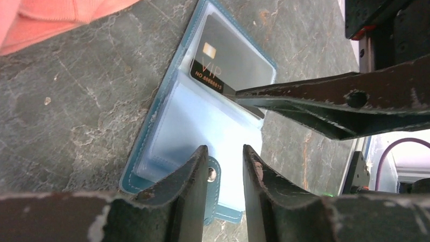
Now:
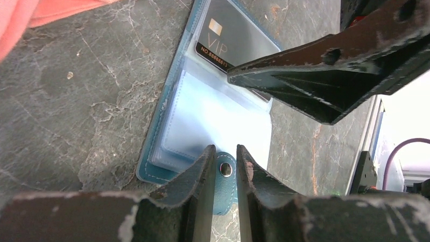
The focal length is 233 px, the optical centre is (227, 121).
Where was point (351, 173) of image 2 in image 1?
[344, 175]
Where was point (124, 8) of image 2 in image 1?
[103, 27]
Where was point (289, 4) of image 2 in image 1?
[279, 8]
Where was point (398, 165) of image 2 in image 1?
[392, 162]
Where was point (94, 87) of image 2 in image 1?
[74, 111]
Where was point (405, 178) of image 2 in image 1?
[399, 174]
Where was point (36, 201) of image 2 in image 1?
on the gripper
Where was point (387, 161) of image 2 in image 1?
[380, 160]
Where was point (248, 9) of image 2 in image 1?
[236, 17]
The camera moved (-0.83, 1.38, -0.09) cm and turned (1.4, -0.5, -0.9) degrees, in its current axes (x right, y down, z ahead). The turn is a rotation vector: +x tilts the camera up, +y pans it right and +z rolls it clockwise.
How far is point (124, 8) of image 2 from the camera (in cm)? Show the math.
In image 1: (103, 27)
Lens distortion: small
Corrected for the turn = (103, 27) rotated by (-1.4, 0.5, 0.9) degrees = (108, 32)
Shift in y = 32 - 8 = 24 px
Pixels from centre = 32 - 121 = -89 px
Depth = (focal length · move down - pixels from centre · move ahead) / shift = (233 · 1.38 - (-89) · (-0.09)) / 24 = (321.54 - 8.01) / 24 = 313.53 / 24 = 13.1 cm
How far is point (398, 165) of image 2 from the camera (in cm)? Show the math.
In image 1: (392, 162)
Lens distortion: small
Corrected for the turn = (392, 162) rotated by (-1.4, 0.5, 0.9) degrees = (395, 171)
Shift in y = 171 - 165 = 6 px, too small to triangulate
Depth ≈ 58.0 cm
